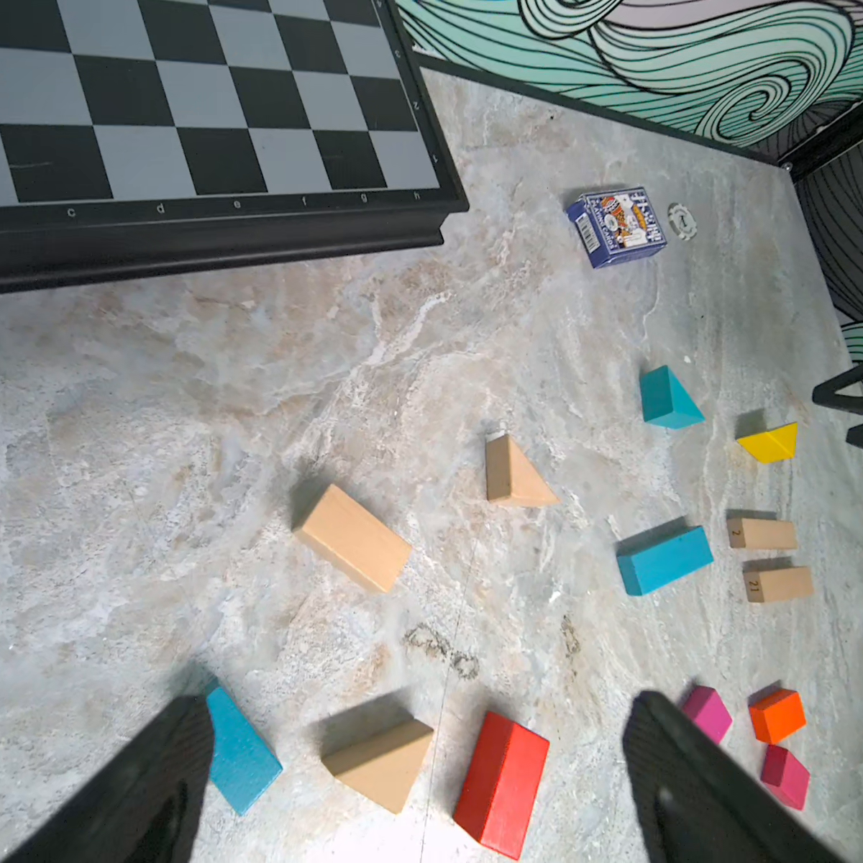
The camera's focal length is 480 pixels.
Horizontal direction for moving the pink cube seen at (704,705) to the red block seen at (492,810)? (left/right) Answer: Left.
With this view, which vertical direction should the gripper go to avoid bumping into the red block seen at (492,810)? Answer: Up.
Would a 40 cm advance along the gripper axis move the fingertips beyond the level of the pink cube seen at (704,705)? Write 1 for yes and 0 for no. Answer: 1
